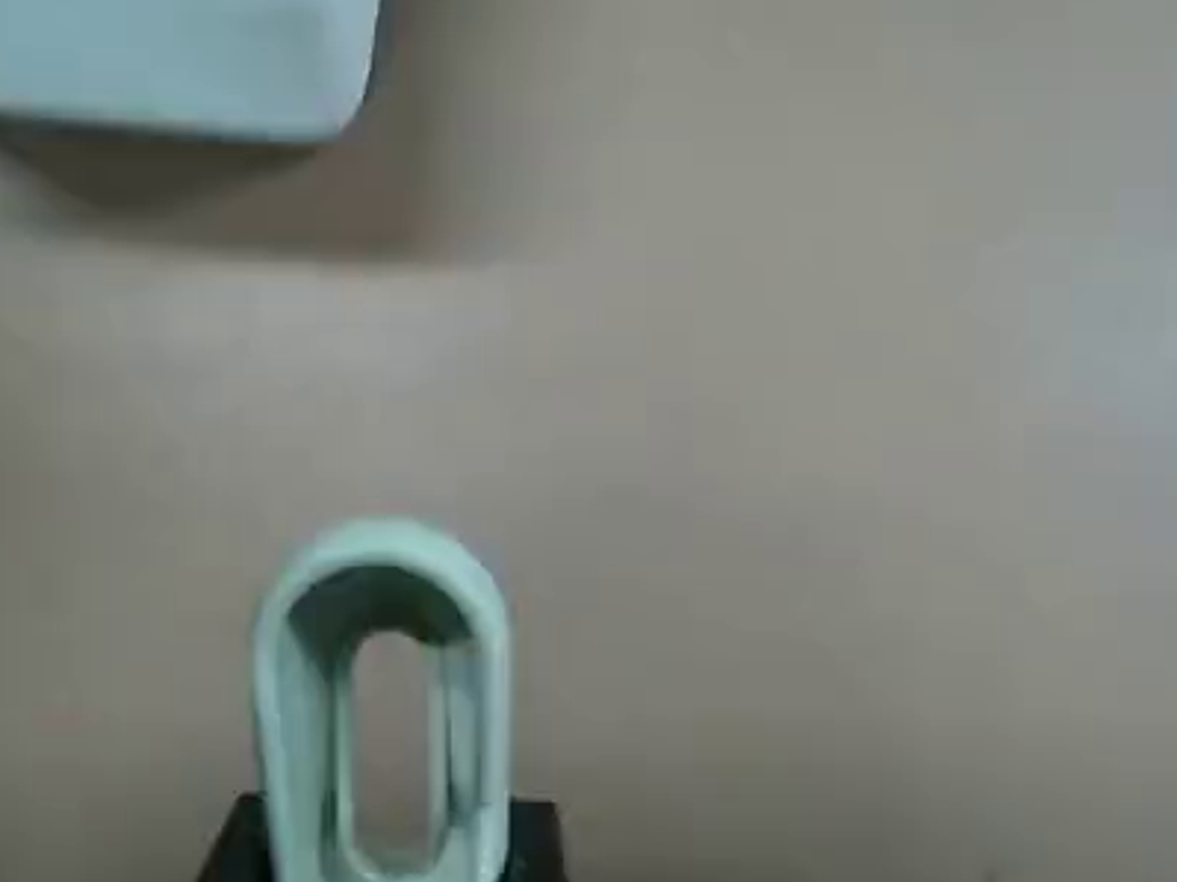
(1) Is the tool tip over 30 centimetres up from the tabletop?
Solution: No.
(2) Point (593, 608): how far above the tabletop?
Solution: 0.0 centimetres.
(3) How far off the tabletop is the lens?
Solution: 32.7 centimetres.
